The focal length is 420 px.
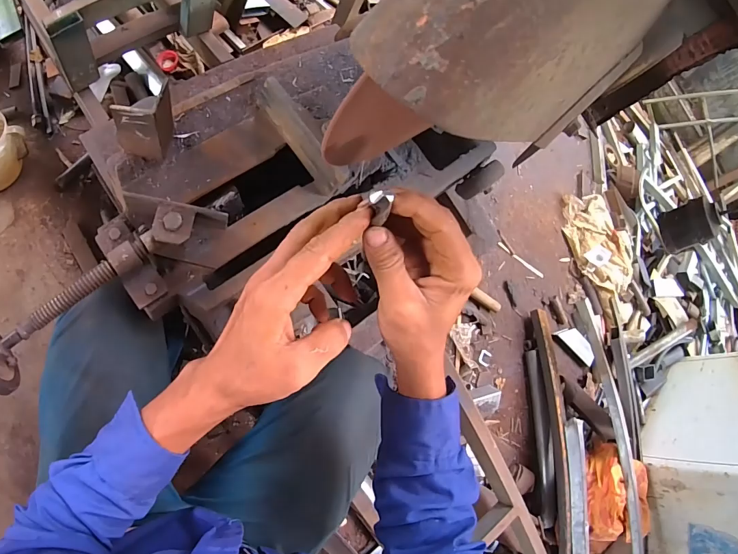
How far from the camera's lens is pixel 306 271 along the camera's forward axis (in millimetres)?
259

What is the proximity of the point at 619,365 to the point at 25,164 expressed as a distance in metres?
1.490

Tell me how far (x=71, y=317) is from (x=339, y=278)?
360 millimetres

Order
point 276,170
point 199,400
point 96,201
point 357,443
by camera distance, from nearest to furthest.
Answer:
point 199,400 < point 357,443 < point 276,170 < point 96,201

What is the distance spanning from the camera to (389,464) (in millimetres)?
355

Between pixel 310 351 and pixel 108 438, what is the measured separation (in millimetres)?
189

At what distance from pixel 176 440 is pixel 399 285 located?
196 mm

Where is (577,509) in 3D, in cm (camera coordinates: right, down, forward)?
(58.2, 56.5, 87.7)

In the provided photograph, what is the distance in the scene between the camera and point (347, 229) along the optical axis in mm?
266

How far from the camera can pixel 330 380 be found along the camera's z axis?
49.6 cm

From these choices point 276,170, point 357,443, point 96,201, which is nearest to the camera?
point 357,443

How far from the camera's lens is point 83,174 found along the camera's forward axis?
73.2 cm

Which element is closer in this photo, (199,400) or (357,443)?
(199,400)

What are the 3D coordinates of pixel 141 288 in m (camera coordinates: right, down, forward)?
(-0.246, 0.010, 0.411)

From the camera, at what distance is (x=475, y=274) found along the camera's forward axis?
282 mm

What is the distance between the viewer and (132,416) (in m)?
0.278

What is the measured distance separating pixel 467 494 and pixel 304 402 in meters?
0.232

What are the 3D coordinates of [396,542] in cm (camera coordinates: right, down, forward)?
(3.9, 25.1, 34.8)

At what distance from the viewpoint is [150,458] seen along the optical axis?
258mm

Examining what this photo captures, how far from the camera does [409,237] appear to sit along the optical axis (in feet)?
1.073

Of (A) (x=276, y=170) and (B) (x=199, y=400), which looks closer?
(B) (x=199, y=400)

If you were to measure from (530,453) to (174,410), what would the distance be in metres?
1.069
